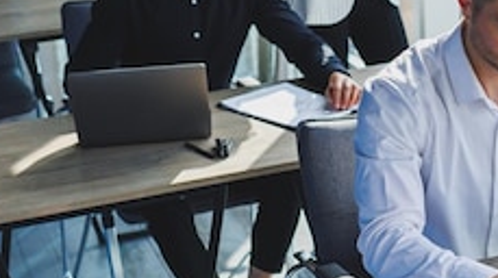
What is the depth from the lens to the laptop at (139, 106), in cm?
284.4
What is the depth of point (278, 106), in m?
3.121
